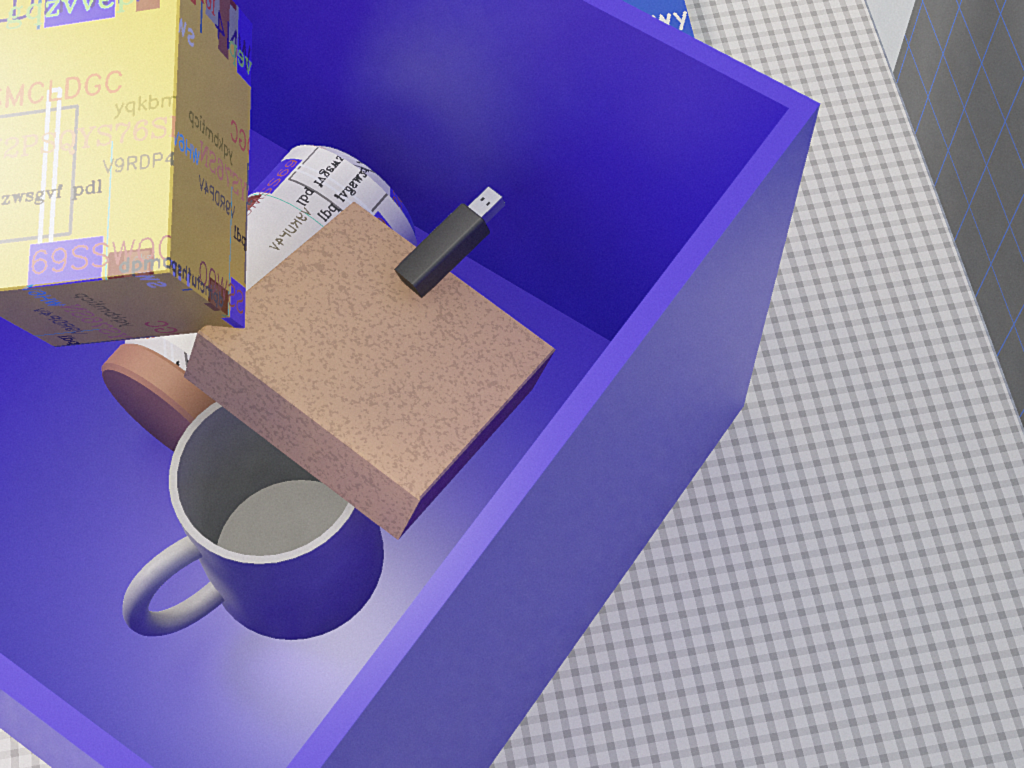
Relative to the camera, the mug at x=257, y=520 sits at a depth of 69.2 centimetres.
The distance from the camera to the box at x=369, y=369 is 60.1 centimetres.
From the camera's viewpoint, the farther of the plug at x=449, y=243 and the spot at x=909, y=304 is the spot at x=909, y=304.
